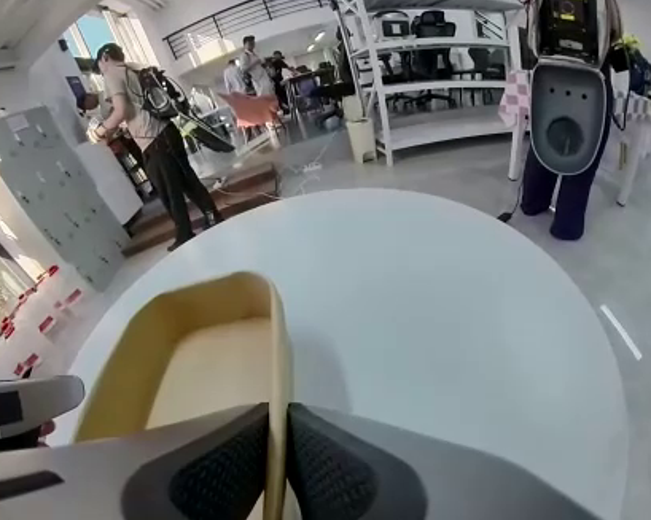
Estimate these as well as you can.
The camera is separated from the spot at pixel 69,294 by 4.4 feet.
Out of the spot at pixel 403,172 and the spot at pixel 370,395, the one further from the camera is the spot at pixel 403,172.
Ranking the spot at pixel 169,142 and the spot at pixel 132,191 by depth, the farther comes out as the spot at pixel 132,191.
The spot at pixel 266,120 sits 10.1 feet from the camera.
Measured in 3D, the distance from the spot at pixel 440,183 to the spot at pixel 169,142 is 6.1 feet.
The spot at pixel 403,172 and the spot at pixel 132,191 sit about 9.5 feet from each other.
